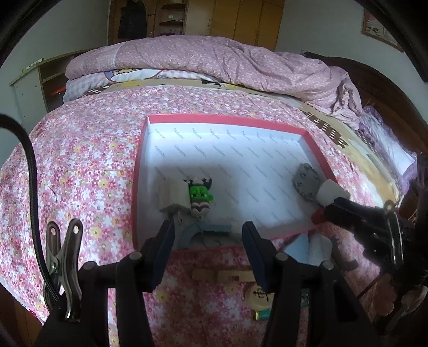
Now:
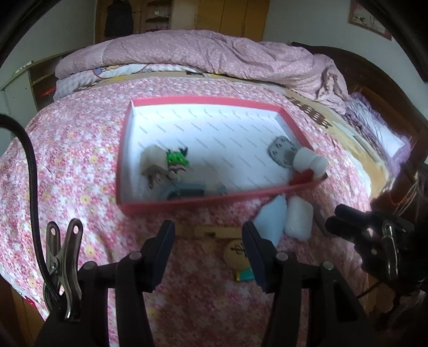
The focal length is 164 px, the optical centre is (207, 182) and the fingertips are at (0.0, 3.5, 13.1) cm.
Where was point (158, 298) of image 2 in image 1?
[177, 337]
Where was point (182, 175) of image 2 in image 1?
[206, 213]
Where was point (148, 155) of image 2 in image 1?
[169, 188]
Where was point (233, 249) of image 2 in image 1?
[255, 293]
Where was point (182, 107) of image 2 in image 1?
[203, 127]
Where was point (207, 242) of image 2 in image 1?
[230, 285]
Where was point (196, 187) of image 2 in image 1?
[221, 229]
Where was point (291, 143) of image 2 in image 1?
[314, 172]
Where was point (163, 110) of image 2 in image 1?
[182, 129]
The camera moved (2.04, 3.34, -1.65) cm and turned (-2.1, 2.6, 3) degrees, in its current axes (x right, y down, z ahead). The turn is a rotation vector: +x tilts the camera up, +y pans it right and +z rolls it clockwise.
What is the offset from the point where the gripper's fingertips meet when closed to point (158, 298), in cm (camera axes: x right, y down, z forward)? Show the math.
In image 1: (177, 337)
Lens distortion: too large to triangulate
Depth by eye ≈ 11.9 cm
Right of the camera ≈ -4.5 cm
Down from the camera ≈ 10.8 cm
Offset = (right, down, depth) − fingertips = (-4.5, 10.8, 11.9) − (0.0, 3.5, 13.1) = (-4.5, 7.3, -1.2) cm
If I closed now, would that point be between the fingertips? no
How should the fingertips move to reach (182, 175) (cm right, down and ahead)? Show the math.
In image 1: (206, 213)
Lens distortion: small
With the camera's turn undone = (206, 213) rotated by (2.1, -2.6, -3) degrees = (200, 207)
Shift in y = 207 − 175 = 32 px
Pixels from centre = 207 − 182 = 25 px
Depth = (focal length × move down − pixels from centre × move ahead) ÷ shift = (164 × 3.34 − 25 × (-1.65)) ÷ 32 = (547.76 − (-41.25)) ÷ 32 = 589.01 ÷ 32 = 18.4 cm
Right of the camera = (x − centre x) × depth ÷ focal length = (182 − 207) × 18.4 ÷ 164 = -2.8 cm
Down from the camera = (y − centre y) × depth ÷ focal length = (175 − 182) × 18.4 ÷ 164 = -0.8 cm
Offset = (right, down, depth) − fingertips = (-2.8, -0.8, 18.4) − (0.0, 3.5, 13.1) = (-2.8, -4.3, 5.3) cm
If I closed now, would that point be between the fingertips? no
